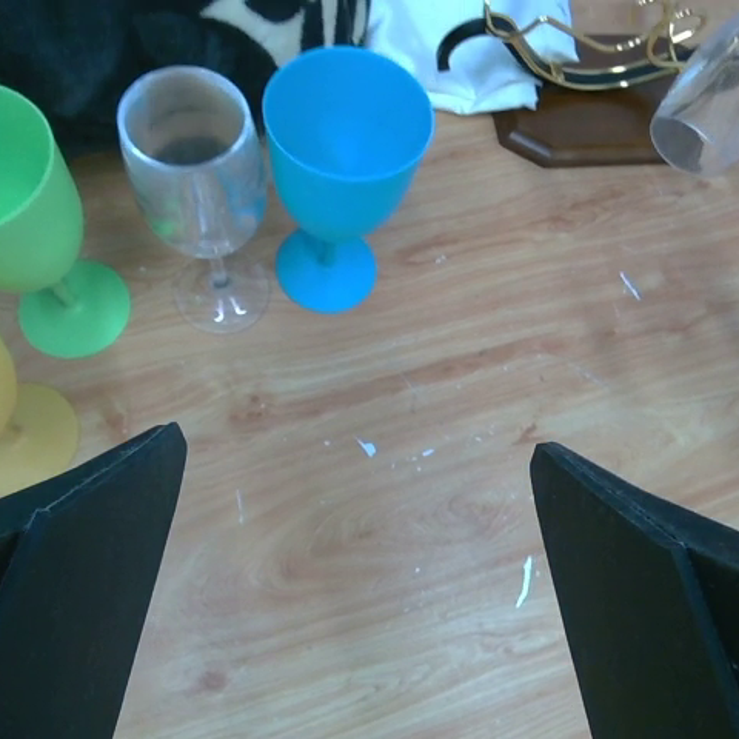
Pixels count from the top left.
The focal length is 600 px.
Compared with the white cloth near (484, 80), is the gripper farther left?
Yes

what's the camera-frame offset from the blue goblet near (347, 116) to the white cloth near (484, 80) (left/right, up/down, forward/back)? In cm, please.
11.1 to the right, 9.8 up and 15.7 forward

